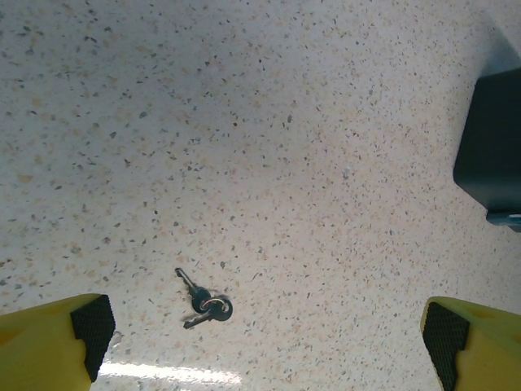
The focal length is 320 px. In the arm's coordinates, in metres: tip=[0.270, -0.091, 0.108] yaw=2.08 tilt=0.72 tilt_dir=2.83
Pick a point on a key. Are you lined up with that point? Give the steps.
Key: at (199, 293)
Spot straight below the gripper: (171, 254)
Error right in the image: about 0.016 m
Error up in the image: about -0.024 m
Image right, in the arm's axes = (cos(yaw), sin(yaw)) = (cos(2.08), sin(2.08)) = (-0.487, 0.873)
Image up, in the arm's axes = (-sin(yaw), cos(yaw)) = (-0.873, -0.487)
Move = error right * image right + error up * image up = 0.016 * (-0.487, 0.873) + (-0.024) * (-0.873, -0.487) = (0.013, 0.026) m
New position = tip + move = (0.270, -0.091) + (0.013, 0.026) = (0.283, -0.065) m
Length of the move = sqrt(0.013^2 + 0.026^2) = 0.029 m
Lined up (within 0.02 m)? 0.029 >= 0.02, so no
